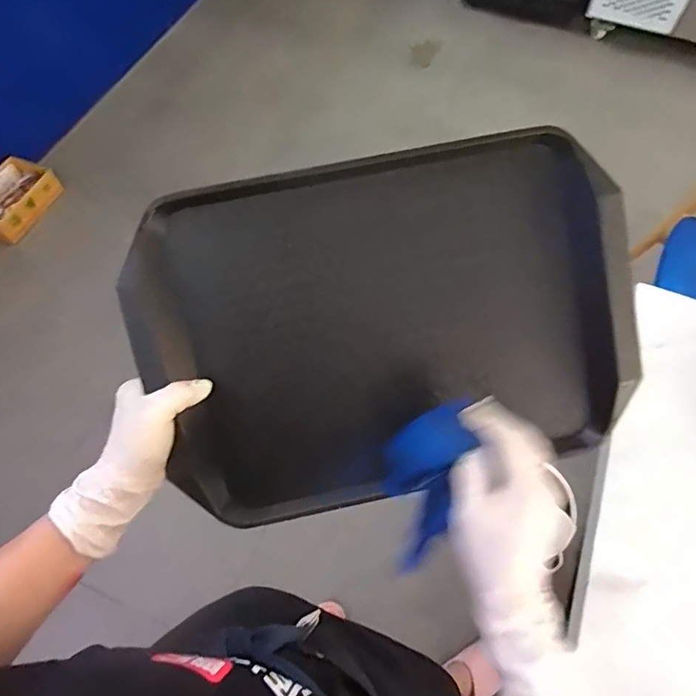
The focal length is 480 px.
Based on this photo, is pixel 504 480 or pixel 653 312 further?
pixel 653 312

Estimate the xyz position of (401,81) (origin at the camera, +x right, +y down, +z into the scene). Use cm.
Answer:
(24.4, -118.9, 209.7)

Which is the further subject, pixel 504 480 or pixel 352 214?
pixel 352 214

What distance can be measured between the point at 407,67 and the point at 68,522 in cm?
230.8

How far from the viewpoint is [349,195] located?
410 millimetres

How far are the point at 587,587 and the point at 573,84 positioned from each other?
2.366 meters

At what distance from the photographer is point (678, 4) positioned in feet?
6.342

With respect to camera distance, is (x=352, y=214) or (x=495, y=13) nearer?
(x=352, y=214)

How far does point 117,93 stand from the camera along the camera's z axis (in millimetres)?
1942

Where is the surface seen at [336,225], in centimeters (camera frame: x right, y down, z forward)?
(-0.9, -10.7, 41.3)

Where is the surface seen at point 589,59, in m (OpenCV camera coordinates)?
(1.153, -1.376, 2.200)

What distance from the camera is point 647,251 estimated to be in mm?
1389

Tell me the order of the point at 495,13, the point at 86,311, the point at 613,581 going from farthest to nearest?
the point at 495,13 → the point at 86,311 → the point at 613,581

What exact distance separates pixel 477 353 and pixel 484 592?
0.666 feet

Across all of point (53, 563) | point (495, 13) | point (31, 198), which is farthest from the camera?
point (495, 13)

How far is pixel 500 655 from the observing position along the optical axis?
1.014 feet

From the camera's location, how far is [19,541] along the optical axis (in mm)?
384

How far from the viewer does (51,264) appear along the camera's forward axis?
181.7 cm

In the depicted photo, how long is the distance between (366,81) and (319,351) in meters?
2.022

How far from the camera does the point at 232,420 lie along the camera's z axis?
447 millimetres

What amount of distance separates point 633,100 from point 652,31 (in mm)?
287

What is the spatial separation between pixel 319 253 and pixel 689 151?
249.8 centimetres

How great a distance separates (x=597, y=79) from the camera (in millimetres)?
2200
